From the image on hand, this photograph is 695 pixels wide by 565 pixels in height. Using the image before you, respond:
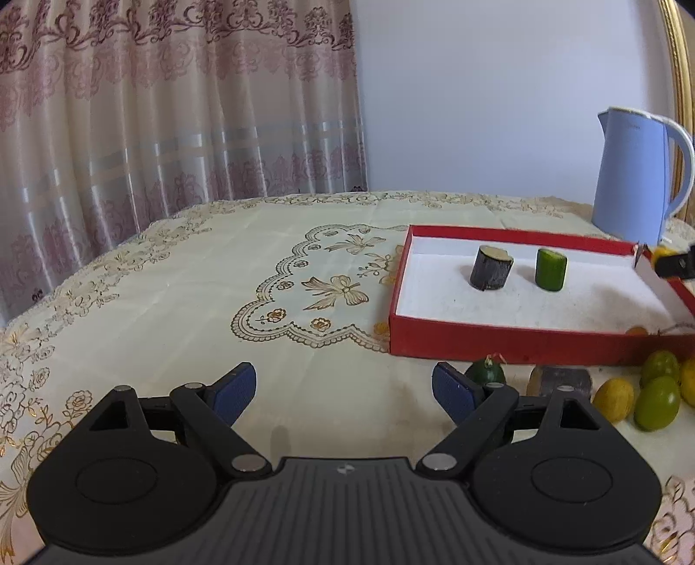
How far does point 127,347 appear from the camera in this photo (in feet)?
0.807

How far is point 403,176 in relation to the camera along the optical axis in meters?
1.304

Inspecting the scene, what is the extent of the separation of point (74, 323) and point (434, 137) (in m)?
1.277

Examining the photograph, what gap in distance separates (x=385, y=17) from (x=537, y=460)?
1469 millimetres

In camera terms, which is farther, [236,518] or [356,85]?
[356,85]

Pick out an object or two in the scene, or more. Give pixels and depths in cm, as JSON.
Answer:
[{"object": "bare cloth", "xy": [183, 283], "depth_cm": 35.3}, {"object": "grey-brown chunk", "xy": [559, 378], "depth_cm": 14.6}, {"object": "small dark green fruit", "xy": [485, 373], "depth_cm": 15.4}]

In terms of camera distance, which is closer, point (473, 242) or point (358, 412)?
point (358, 412)

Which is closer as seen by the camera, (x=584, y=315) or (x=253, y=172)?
(x=584, y=315)

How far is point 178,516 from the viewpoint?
4.2 centimetres

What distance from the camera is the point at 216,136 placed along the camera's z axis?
0.870 meters

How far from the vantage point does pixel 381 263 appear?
0.358 m

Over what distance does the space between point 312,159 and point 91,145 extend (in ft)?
2.736

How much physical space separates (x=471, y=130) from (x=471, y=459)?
1.279 metres

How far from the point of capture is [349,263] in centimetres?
36.5

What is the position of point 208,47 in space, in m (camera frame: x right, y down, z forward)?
(-0.425, -0.754, 0.741)

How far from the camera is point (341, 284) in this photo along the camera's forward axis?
32.3 centimetres

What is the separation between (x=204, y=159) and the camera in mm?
822

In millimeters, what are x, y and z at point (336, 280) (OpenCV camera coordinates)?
(-9, -9, 332)
